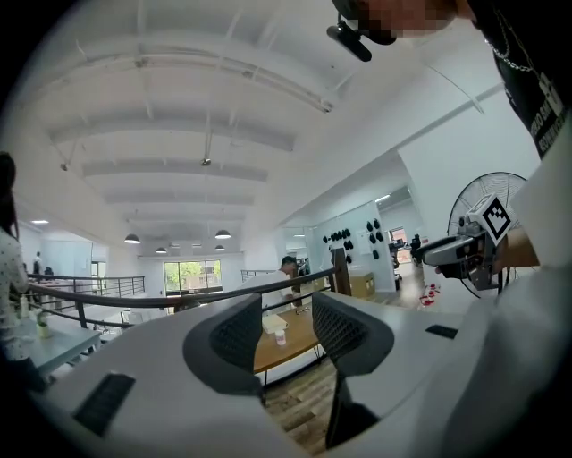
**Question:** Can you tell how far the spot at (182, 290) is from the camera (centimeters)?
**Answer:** Roughly 467.2 cm

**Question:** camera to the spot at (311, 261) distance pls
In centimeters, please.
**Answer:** Roughly 450.2 cm

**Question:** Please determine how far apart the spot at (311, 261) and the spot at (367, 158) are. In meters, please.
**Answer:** Roughly 3.722 m

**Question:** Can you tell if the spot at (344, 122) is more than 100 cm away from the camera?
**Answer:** Yes

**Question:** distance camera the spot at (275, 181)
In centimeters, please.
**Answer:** Roughly 340.9 cm

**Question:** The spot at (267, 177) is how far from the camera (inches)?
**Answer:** Roughly 151.8 in

